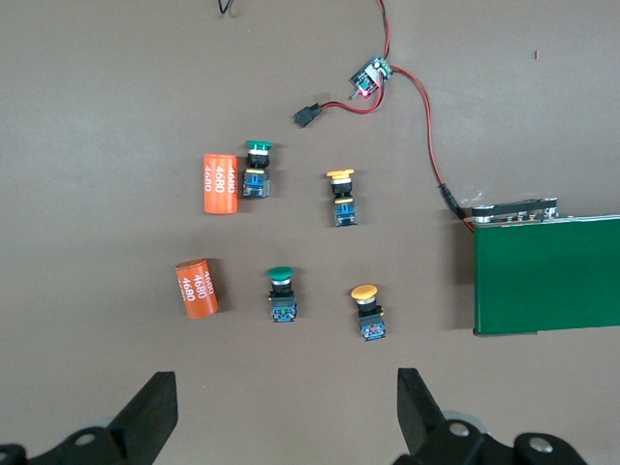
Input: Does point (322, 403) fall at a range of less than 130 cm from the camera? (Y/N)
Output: Y
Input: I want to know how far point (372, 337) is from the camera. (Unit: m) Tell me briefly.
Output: Along the camera's viewing axis, point (372, 337) is 0.562 m out.
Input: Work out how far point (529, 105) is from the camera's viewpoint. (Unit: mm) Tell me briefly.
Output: The camera sees point (529, 105) at a depth of 518 mm.
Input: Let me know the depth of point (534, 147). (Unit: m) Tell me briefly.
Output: Seen from the camera, point (534, 147) lies at a depth of 0.528 m.
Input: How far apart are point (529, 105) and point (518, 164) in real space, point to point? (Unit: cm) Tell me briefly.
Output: The distance separating point (529, 105) and point (518, 164) is roughly 8.1 cm.
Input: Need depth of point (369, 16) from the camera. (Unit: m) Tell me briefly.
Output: The depth of point (369, 16) is 0.505 m.
